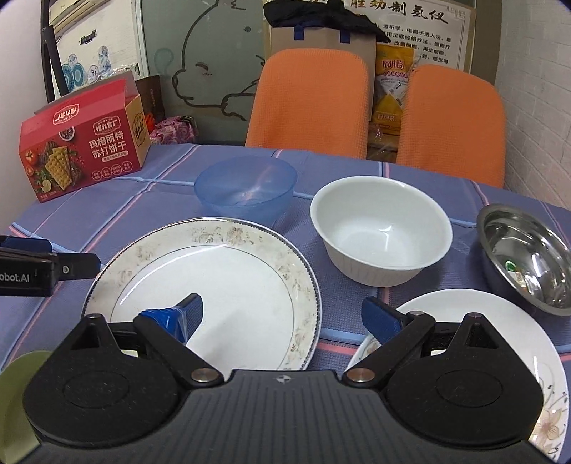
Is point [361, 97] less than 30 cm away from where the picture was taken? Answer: No.
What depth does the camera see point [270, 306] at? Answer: Around 18.4 cm.
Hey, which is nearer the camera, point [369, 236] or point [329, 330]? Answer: That would be point [329, 330].
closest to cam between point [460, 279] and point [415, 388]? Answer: point [415, 388]
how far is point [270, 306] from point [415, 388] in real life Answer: 14.3 cm
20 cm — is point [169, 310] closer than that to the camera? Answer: Yes.
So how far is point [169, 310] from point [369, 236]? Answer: The distance is about 18.9 cm.
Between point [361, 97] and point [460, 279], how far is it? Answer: I get 60.9 cm.
